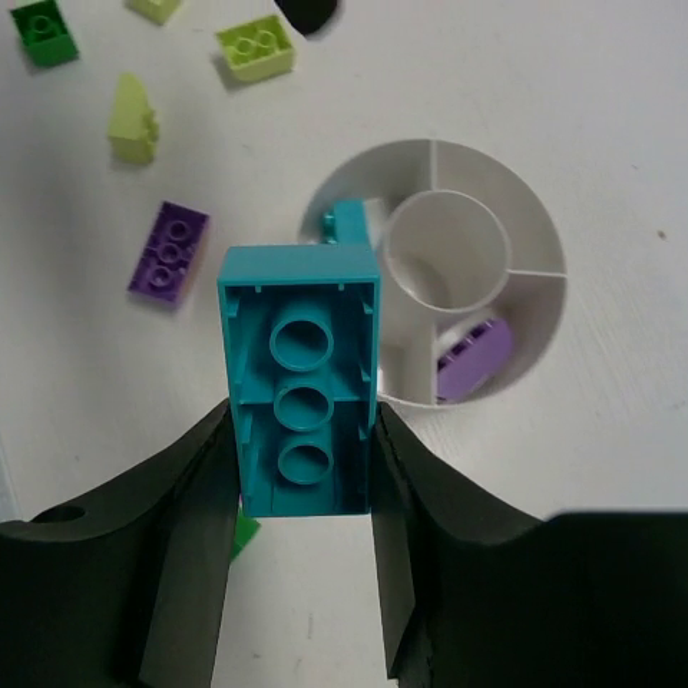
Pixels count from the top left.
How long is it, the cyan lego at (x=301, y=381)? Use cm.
6.4 centimetres
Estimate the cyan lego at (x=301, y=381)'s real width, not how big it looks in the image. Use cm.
3.1 centimetres
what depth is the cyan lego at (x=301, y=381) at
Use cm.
12.0 centimetres
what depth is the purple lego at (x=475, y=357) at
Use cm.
32.1 centimetres
